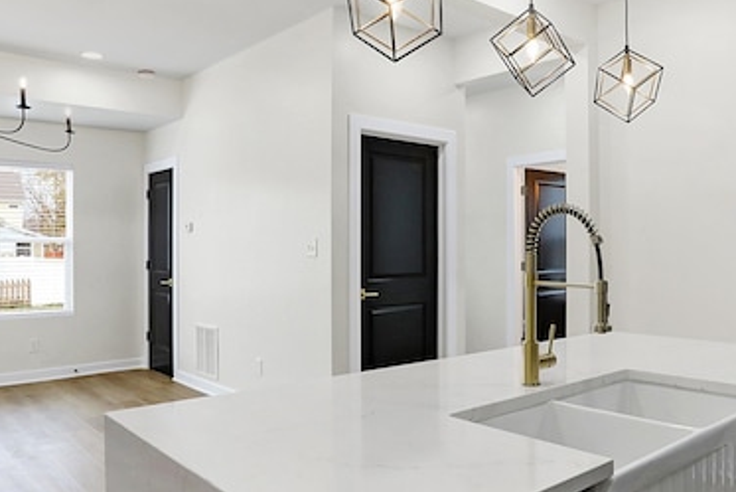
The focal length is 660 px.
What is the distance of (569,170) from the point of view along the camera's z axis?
164 inches

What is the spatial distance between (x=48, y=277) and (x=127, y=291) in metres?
0.73

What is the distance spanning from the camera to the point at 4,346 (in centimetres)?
659

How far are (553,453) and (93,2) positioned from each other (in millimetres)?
4210

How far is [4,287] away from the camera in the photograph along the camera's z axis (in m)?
6.72

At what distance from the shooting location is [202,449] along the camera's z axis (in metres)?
1.25

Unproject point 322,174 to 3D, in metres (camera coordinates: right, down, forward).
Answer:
(-0.28, -0.45, 4.28)

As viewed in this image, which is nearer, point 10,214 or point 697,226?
point 697,226

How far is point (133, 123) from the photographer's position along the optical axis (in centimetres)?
667

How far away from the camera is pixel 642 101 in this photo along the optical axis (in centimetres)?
381

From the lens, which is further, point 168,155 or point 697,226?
point 168,155

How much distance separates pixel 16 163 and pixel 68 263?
3.47 feet

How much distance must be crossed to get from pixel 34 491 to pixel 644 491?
3456mm

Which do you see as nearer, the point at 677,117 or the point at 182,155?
the point at 677,117

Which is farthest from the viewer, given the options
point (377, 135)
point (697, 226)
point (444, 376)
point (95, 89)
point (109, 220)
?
point (109, 220)

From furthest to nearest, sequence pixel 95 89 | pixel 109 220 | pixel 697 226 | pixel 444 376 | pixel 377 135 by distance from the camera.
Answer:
1. pixel 109 220
2. pixel 95 89
3. pixel 377 135
4. pixel 697 226
5. pixel 444 376

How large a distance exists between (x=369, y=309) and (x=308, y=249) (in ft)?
1.87

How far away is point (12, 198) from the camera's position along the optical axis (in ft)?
22.2

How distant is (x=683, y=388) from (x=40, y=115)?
618 cm

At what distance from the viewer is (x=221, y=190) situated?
5.58 m

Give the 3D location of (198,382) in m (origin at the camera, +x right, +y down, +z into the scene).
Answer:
(-1.46, 1.19, 5.98)

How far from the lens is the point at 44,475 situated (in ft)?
12.8

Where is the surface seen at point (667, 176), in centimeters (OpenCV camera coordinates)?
(177, -41, 374)
